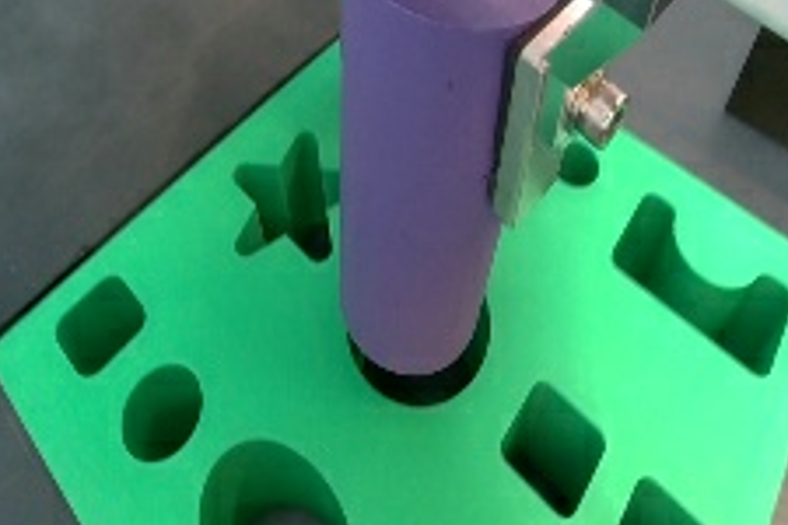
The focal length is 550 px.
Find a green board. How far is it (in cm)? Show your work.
Location: (604, 484)
Endpoints: (46, 297), (770, 504)
Size in the image = √((770 − 46)² + (504 − 297)²) = 753 px
Real size ≈ 25.7 cm
Distance = focal length × real size / size in the image = 550 × 25.7 / 753 = 18.8 cm
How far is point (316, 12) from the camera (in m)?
0.348
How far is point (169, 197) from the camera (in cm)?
23.1
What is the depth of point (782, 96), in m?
0.305
